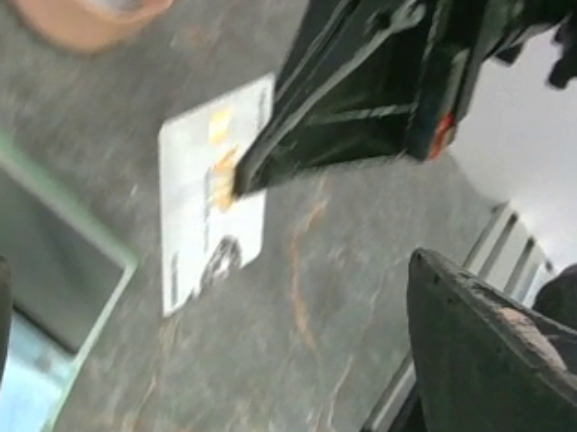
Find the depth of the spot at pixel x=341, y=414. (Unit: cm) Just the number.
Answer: 48
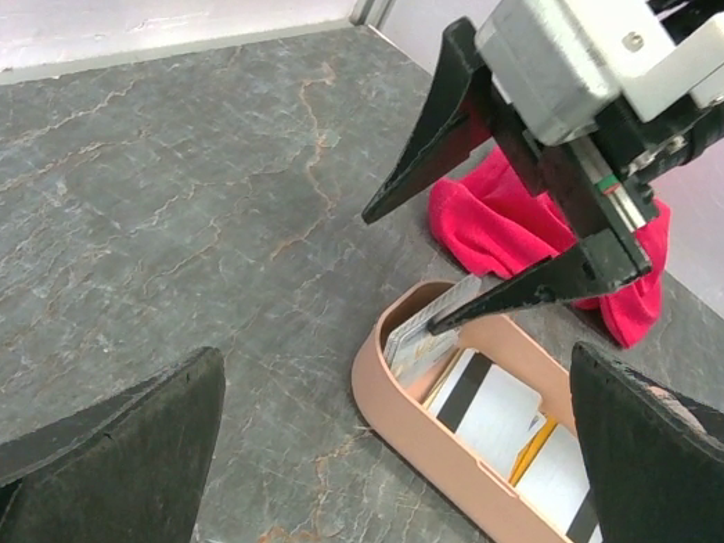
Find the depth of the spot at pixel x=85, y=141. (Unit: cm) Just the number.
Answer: 37
